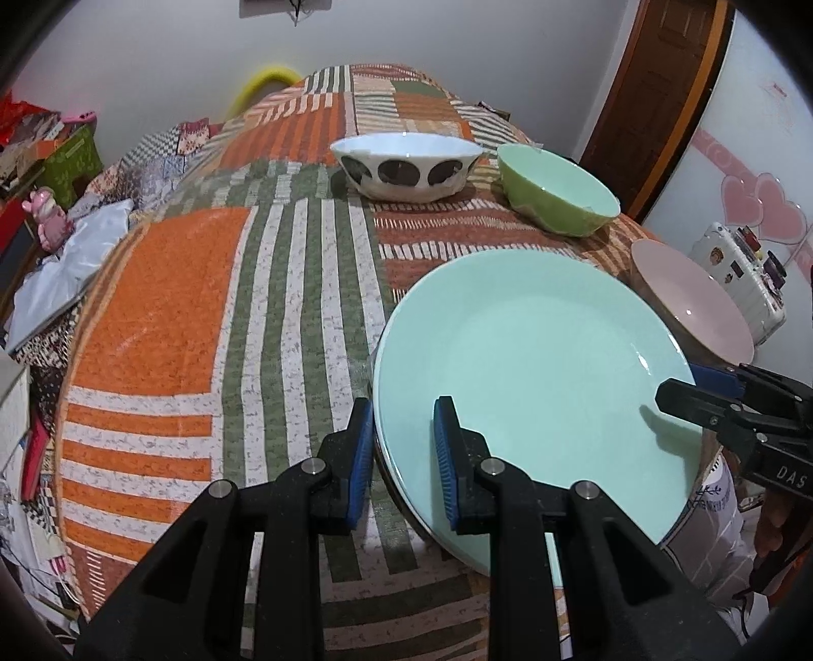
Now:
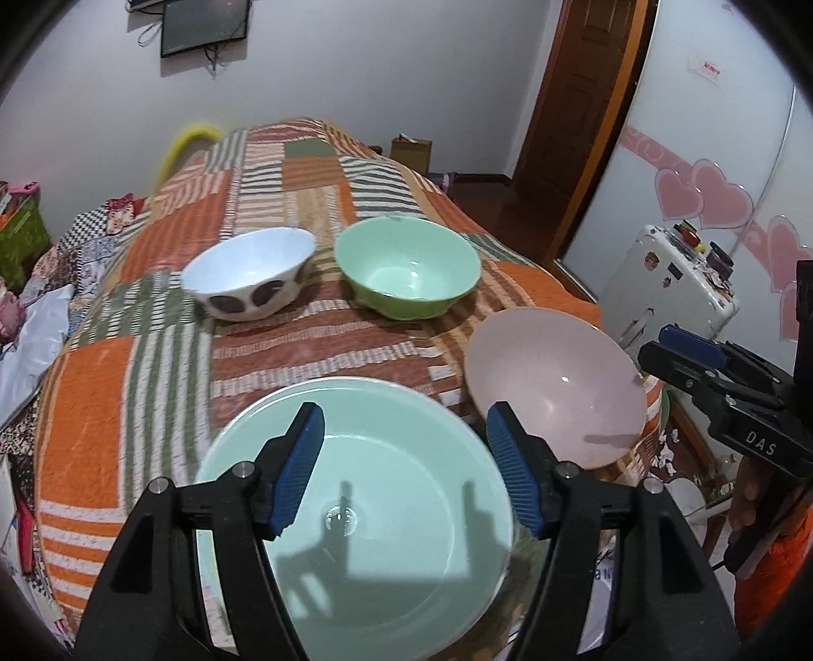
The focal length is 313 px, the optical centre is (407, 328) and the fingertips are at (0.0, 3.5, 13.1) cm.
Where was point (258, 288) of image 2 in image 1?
[440, 163]
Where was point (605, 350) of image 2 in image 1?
[716, 294]
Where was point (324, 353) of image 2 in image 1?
[499, 240]
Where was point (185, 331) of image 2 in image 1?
[323, 205]
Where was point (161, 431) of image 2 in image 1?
[299, 294]
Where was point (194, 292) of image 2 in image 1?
[363, 153]
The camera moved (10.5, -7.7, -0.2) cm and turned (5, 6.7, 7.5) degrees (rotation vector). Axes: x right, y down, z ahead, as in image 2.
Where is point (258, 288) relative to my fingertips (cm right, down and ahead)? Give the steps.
Same point in image 1: (440, 163)
Lens distortion: too large to triangulate
Depth ≈ 23.2 cm
Right of the camera ≈ -12.1 cm
Down from the camera ≈ -3.3 cm
From the fingertips = (right, down, depth) - fingertips = (-12.1, -3.3, 23.2) - (0.0, 3.5, 13.1) = (-12.1, -6.8, 10.1) cm
Between the fingers? no
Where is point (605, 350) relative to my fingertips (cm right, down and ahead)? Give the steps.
Same point in image 1: (716, 294)
Lens distortion: too large to triangulate
Depth ≈ 24.1 cm
Right of the camera ≈ 17.8 cm
Down from the camera ≈ 2.0 cm
From the fingertips = (right, down, depth) - fingertips = (17.8, 2.0, 24.1) - (0.0, 3.5, 13.1) = (17.8, -1.5, 11.0) cm
Between the fingers? no
